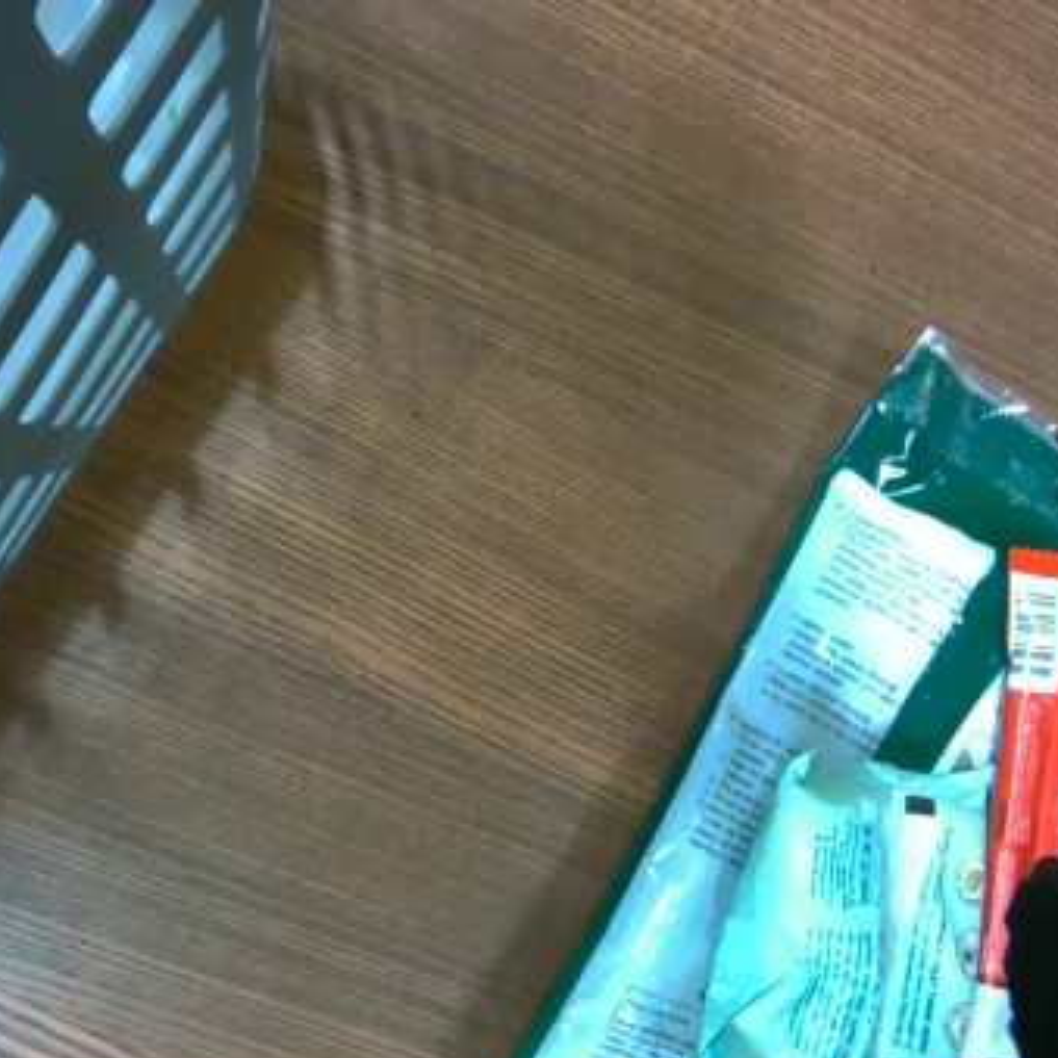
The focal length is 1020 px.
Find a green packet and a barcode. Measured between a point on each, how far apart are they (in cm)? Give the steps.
Green packet: at (962, 479), depth ≈ 29.1 cm
Barcode: at (1037, 594), depth ≈ 27.9 cm
Gap across the image ≈ 3.6 cm
Depth gap = 29.1 - 27.9 = 1.2 cm
Straight-line distance = √(gap across the image² + depth gap²) = √(3.6² + 1.2²) = 3.8 cm
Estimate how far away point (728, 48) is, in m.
0.289
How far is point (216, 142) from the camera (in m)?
0.203
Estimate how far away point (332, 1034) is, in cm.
29.1
